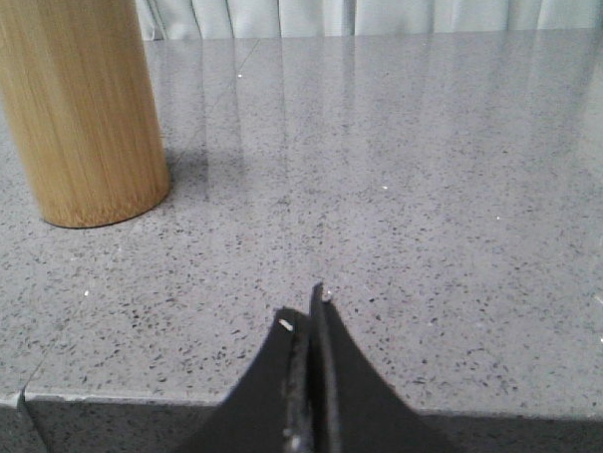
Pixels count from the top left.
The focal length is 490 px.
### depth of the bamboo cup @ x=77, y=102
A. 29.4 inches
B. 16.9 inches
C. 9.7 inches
C

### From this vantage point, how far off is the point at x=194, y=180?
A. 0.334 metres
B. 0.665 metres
A

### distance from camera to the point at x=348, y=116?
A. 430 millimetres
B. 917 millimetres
A

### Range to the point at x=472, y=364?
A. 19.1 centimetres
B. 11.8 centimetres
A

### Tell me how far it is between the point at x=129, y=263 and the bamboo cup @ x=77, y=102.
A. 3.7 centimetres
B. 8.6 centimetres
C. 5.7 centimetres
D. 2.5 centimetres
B

